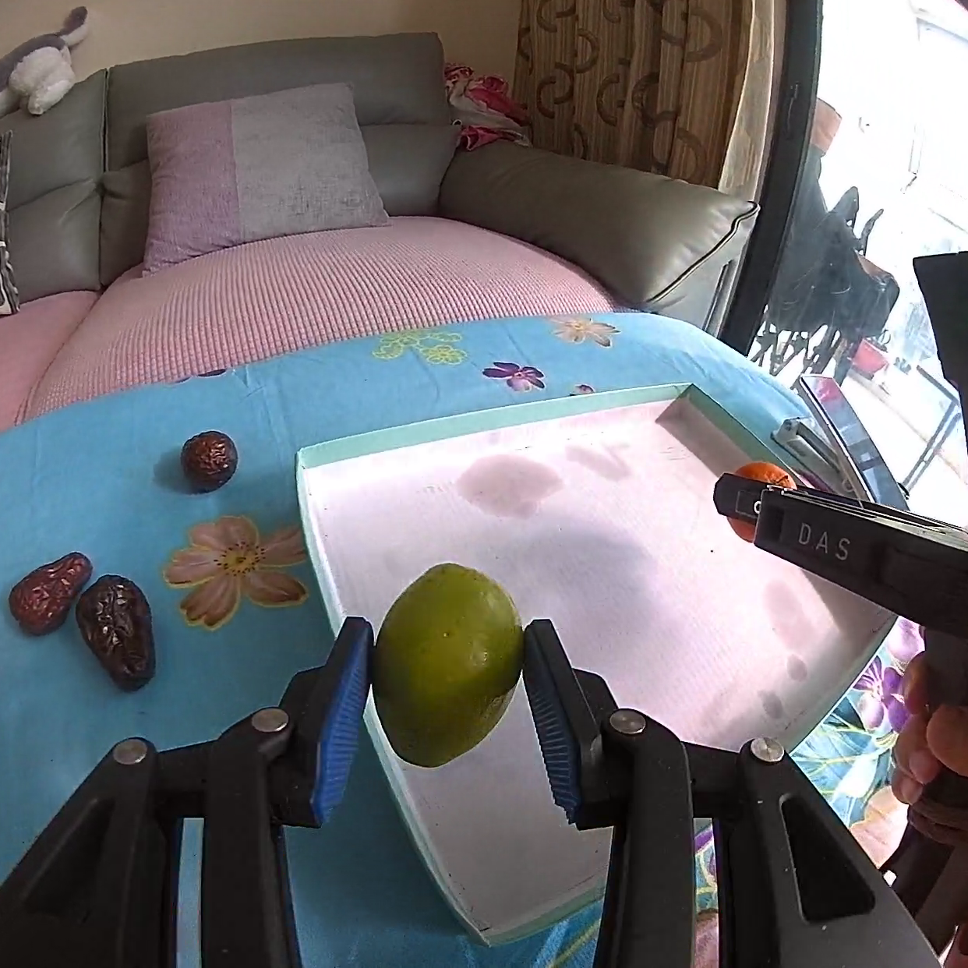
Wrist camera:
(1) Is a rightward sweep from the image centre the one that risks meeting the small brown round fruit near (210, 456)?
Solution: no
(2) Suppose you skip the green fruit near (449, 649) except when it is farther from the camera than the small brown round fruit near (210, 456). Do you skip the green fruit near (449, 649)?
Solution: yes
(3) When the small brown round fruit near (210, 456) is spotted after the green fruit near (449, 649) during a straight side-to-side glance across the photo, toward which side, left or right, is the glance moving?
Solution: left
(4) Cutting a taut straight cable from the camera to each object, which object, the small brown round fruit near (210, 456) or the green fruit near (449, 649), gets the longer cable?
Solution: the small brown round fruit
